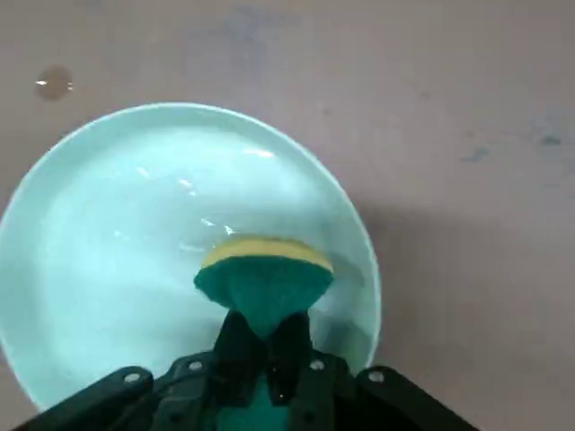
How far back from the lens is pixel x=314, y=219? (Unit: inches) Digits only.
6.5

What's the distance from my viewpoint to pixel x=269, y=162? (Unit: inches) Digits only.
6.4

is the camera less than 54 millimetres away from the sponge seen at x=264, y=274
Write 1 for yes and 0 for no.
0

